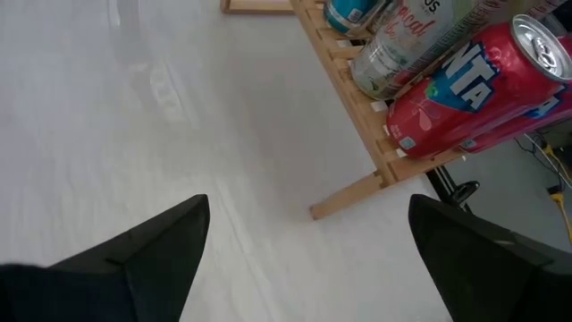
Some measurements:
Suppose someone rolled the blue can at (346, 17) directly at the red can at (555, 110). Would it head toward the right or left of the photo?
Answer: right
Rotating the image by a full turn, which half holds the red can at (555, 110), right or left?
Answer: right
